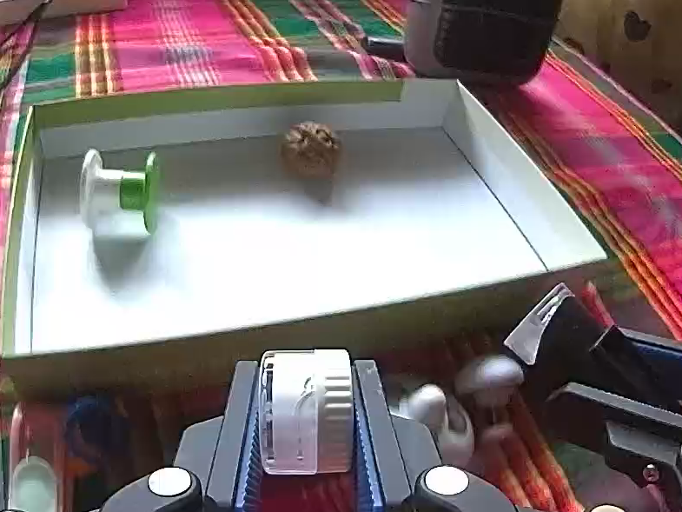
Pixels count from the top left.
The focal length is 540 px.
Measured across, the white spool @ (307, 422) comes to 1.8 centimetres.
From the camera's viewpoint, the farther of the white spool @ (307, 422) and the box @ (218, 338) is the box.
